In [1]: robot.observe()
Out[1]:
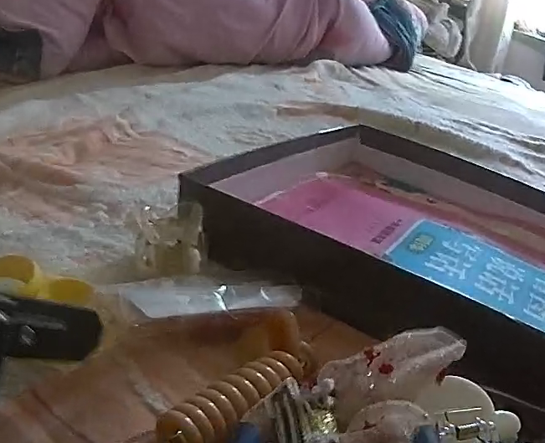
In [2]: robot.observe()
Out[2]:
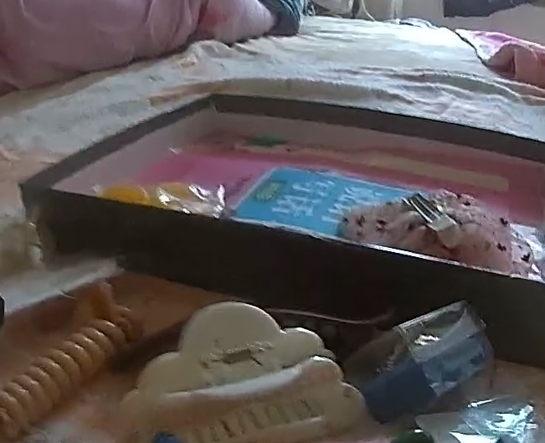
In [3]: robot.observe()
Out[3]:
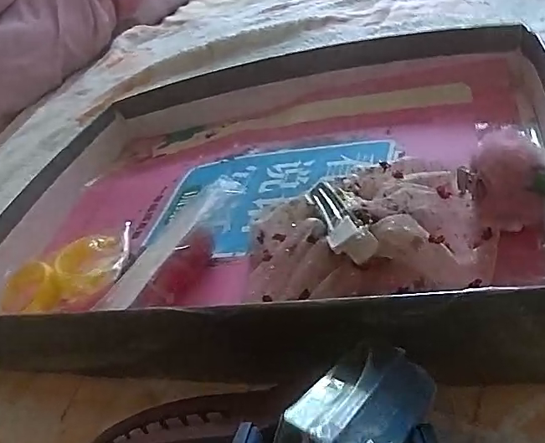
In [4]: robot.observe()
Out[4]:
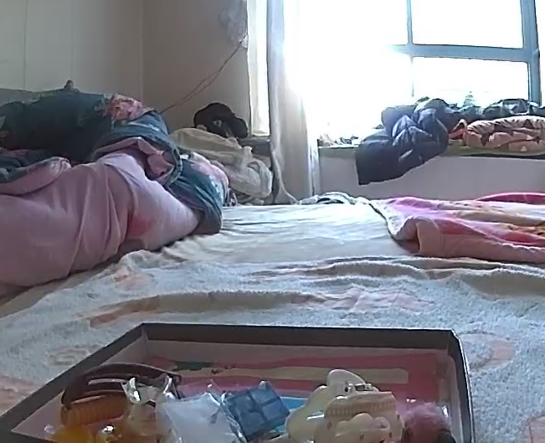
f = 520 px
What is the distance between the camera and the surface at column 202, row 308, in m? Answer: Around 0.672 meters
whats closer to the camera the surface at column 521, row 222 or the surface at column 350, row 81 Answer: The surface at column 521, row 222
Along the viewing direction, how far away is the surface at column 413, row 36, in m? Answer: Around 3.366 meters
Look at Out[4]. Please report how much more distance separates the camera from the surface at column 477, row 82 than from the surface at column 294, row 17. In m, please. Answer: Around 0.504 meters
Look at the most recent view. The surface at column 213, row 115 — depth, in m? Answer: Around 2.944 meters
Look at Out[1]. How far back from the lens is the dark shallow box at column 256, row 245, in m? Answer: Around 0.253 meters
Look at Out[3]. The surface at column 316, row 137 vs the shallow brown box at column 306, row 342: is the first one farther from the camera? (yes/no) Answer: Yes
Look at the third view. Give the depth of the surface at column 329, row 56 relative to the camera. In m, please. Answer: Around 0.323 meters
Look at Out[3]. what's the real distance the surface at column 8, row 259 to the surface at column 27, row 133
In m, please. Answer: Around 0.365 meters
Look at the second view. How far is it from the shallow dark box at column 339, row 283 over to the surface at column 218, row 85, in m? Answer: Around 0.498 meters
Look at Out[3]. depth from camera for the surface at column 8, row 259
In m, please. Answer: Around 0.284 meters
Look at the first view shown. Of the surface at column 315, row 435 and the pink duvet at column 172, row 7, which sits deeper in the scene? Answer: The pink duvet at column 172, row 7
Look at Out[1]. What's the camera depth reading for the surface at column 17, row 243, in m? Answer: Around 0.263 meters
